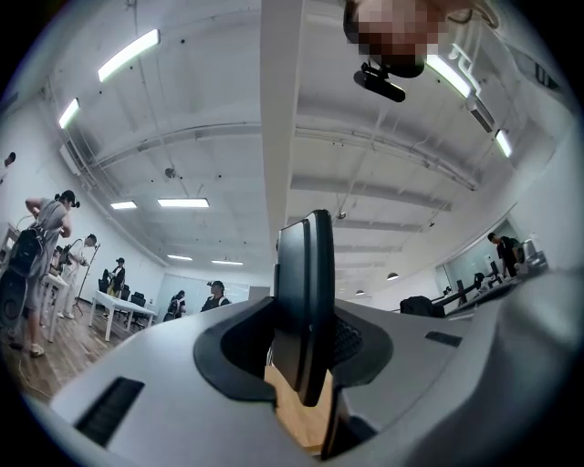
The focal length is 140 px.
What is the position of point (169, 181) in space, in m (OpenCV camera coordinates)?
(-3.162, -1.286, 2.779)

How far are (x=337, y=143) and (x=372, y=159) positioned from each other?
1.02m

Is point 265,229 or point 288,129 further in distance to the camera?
point 265,229

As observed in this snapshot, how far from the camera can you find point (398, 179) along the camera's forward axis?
2.80 m

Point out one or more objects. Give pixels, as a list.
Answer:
- calculator [306,302]

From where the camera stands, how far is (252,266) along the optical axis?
622.5 centimetres

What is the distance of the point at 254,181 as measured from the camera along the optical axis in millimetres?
3002

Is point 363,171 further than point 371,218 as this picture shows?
No

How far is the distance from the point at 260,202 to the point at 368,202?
9.649 feet

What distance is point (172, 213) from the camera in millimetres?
3805

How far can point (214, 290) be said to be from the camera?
2.17 meters

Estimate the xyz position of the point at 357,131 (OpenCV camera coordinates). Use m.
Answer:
(1.070, -1.625, 1.837)

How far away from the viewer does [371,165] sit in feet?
8.41

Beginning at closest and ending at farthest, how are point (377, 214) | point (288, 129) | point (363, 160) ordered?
point (288, 129)
point (363, 160)
point (377, 214)

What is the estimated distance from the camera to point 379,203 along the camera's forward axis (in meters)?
3.54

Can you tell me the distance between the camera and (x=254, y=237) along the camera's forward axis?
4953 millimetres

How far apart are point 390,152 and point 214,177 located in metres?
3.72

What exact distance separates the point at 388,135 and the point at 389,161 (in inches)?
29.66
